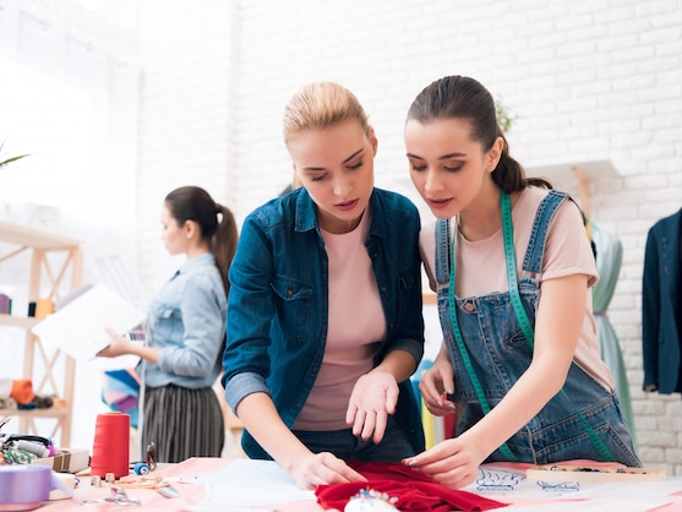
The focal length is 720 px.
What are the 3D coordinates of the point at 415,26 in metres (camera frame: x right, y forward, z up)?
(0.49, 4.81, 1.52)

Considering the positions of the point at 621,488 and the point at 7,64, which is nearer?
the point at 621,488

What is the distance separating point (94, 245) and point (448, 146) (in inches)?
158

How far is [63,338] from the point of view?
2.63 meters

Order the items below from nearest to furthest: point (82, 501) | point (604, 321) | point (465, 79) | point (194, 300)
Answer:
point (82, 501) → point (465, 79) → point (194, 300) → point (604, 321)

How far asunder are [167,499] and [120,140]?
4501mm

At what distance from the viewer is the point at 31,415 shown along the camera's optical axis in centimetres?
368

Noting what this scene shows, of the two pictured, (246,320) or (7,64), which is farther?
(7,64)

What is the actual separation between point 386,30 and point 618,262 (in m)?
2.32

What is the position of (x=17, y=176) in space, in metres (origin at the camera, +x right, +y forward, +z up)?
(-1.93, 4.31, 0.47)

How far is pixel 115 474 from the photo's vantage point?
4.22 ft

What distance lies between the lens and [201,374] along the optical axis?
2.73 m

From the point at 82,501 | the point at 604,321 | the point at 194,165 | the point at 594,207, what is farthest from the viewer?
the point at 194,165

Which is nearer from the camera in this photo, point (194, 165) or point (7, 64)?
point (7, 64)

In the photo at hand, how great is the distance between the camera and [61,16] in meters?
4.82

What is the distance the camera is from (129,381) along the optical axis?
294cm

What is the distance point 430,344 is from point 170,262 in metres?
2.23

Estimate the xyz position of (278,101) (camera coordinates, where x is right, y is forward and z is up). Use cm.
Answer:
(-45, 521, 111)

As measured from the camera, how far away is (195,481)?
1.22 metres

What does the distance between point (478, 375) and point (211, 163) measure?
4.05m

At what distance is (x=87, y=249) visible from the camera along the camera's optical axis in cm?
480

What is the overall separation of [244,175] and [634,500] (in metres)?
4.44

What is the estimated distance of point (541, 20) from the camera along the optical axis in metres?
4.40
